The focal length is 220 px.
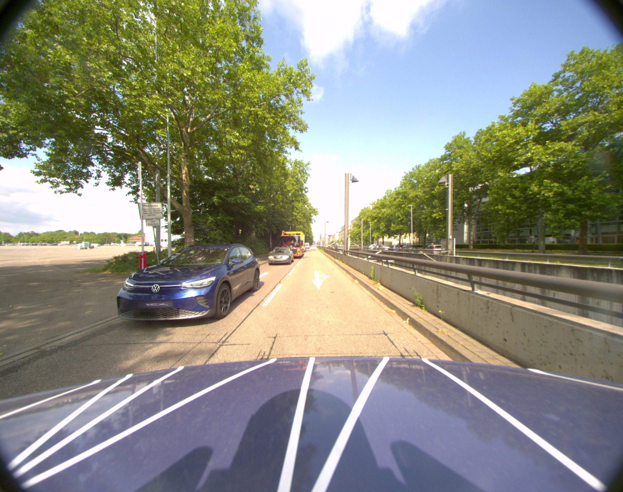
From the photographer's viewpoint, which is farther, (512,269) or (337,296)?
(512,269)

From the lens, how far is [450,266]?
16048mm

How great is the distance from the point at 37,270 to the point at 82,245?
54.8m

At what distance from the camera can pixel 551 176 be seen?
18.8m

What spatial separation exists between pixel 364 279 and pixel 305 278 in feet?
9.68

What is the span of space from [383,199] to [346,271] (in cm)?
5518

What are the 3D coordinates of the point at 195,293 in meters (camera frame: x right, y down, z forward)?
(-2.12, 0.82, 3.97)

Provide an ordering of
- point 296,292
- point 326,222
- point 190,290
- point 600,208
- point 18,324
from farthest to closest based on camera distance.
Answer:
point 326,222 → point 600,208 → point 296,292 → point 18,324 → point 190,290

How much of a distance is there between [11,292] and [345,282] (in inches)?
437

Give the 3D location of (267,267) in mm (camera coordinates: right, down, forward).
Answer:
(-3516, 1468, 17033)

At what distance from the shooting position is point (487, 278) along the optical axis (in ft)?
41.6

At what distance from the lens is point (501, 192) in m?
21.4

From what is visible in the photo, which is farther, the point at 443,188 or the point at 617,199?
the point at 443,188

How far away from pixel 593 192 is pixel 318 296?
86.3ft

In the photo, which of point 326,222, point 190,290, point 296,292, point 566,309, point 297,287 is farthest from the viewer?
point 326,222

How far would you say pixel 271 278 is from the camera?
11.3 m

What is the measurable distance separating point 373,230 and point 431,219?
1521 inches

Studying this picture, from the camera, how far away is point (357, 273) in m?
11.3

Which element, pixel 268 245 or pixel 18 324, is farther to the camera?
pixel 268 245

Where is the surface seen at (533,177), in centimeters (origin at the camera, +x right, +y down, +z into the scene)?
(2319, -741, 2295)

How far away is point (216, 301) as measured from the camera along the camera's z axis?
170 inches

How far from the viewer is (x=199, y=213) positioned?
1900 cm

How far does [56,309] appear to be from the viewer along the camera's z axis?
551 cm
